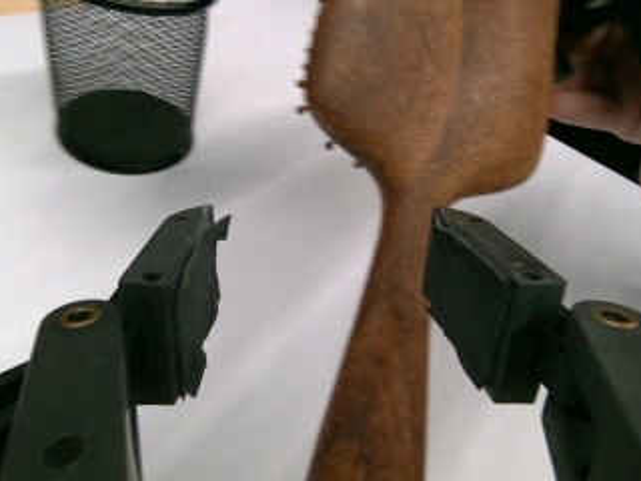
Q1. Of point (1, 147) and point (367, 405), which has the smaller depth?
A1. Point (367, 405) is closer to the camera.

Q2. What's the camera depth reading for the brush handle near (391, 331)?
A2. The camera is 4.4 inches from the brush handle near (391, 331).

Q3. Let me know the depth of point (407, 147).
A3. Point (407, 147) sits about 4.9 inches away.

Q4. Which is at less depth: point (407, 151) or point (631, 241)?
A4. Point (407, 151), by the look of it.

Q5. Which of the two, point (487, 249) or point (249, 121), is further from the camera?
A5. It's point (249, 121).

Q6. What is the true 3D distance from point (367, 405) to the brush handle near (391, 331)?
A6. About 0.7 inches.

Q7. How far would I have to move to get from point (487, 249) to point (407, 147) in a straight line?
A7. About 2.1 inches.

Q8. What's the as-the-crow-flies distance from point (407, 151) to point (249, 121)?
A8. Best guess: 8.7 inches.

